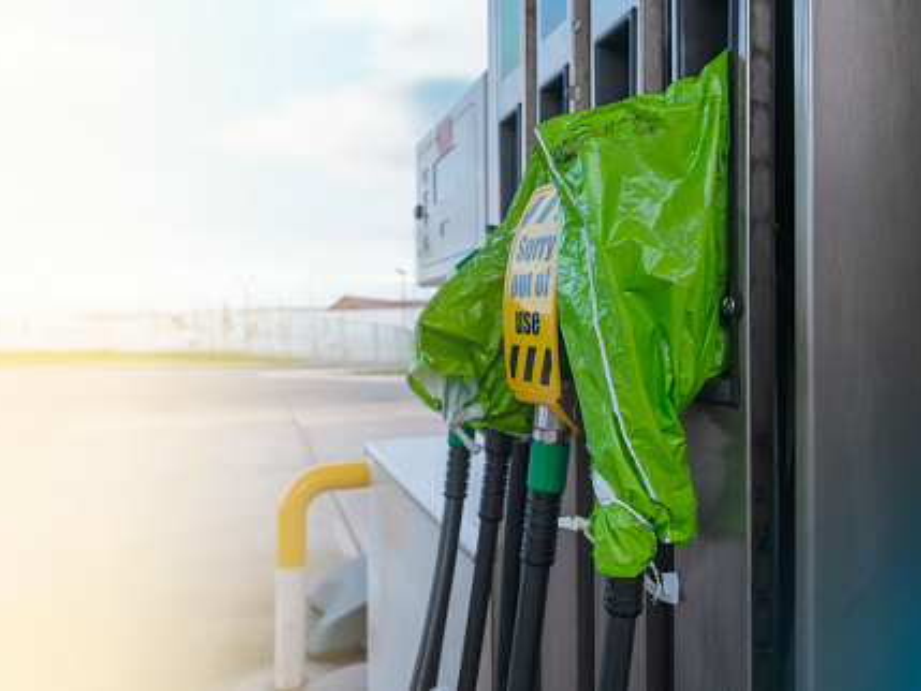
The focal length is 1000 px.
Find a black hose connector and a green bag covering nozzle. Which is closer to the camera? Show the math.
Black hose connector: pixel (494, 477), depth ≈ 107.4 cm
Green bag covering nozzle: pixel (640, 295), depth ≈ 82.2 cm
Compare the depths: 82.2 < 107.4
Closer to the camera: green bag covering nozzle
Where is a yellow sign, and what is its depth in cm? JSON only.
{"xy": [535, 305], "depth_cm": 92.6}
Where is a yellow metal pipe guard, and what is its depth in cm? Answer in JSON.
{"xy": [301, 505], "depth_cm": 194.3}
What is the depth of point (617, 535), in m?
0.812
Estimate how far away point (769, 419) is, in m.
0.846
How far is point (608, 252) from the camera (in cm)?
82.1
